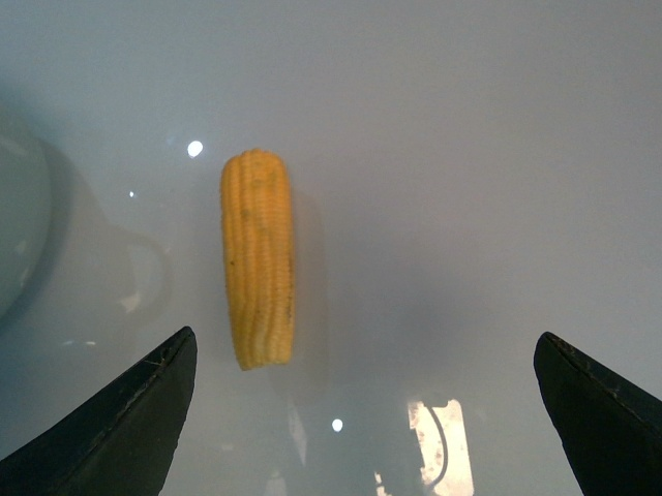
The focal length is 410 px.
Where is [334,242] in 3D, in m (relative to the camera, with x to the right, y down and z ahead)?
(0.003, -0.008, 0.321)

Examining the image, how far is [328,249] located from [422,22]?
9.16 inches

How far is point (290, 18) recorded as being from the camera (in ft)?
1.273

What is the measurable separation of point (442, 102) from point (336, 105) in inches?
3.55

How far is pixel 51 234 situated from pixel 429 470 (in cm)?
35.4

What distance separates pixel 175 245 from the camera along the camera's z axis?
331mm

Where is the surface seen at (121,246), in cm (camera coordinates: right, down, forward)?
(-17.3, -0.5, 33.7)

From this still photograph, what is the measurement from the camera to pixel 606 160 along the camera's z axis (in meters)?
0.326

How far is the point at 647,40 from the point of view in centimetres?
35.1

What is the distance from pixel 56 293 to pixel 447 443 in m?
0.323

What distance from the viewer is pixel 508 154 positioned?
33.4 centimetres

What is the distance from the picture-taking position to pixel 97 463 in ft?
0.211

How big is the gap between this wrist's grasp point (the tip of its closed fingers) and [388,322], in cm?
21.0

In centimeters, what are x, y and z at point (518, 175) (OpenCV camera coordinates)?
(15.0, -6.2, 32.8)

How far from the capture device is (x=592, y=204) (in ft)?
1.044

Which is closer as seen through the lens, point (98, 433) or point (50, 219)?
point (98, 433)

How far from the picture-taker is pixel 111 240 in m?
0.340

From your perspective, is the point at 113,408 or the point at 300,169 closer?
the point at 113,408

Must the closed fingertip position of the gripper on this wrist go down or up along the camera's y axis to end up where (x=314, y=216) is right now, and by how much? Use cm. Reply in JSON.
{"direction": "up", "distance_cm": 5.1}

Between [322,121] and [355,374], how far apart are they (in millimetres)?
210

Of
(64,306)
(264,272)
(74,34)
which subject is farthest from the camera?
(74,34)

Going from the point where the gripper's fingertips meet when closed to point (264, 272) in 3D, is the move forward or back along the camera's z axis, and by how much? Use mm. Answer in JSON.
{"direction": "forward", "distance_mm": 172}

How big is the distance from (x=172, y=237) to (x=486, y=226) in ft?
0.821

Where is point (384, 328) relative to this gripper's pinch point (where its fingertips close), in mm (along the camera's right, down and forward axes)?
(31, 33, 204)

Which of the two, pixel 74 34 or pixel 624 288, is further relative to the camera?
pixel 74 34

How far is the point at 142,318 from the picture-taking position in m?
0.319

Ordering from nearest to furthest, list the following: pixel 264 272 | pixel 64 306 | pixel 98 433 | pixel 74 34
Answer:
pixel 98 433, pixel 264 272, pixel 64 306, pixel 74 34
